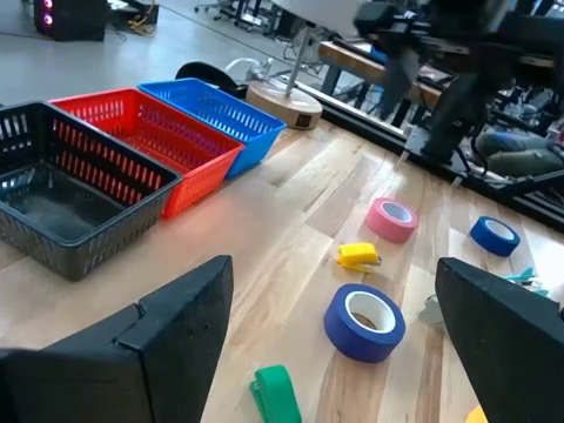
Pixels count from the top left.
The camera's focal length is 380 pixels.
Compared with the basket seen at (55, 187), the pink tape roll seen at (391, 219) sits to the right in the photo.
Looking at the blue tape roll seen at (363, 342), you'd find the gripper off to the left in this shot.
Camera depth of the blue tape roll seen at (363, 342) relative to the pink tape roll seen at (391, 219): closer.
